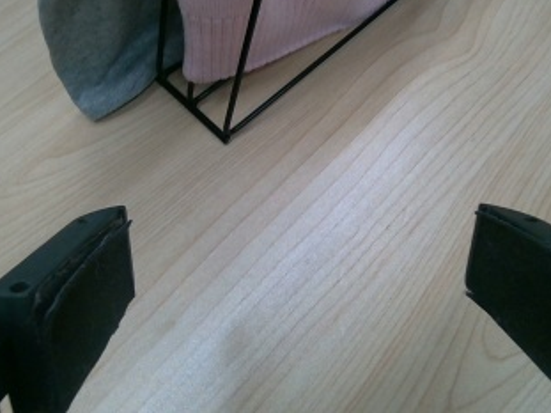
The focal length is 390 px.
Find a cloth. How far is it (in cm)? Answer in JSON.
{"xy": [305, 13], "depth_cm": 21.1}
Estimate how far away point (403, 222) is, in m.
0.190
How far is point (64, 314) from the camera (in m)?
0.066
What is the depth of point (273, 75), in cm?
23.4
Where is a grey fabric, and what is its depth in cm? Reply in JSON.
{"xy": [98, 20], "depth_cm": 18.7}
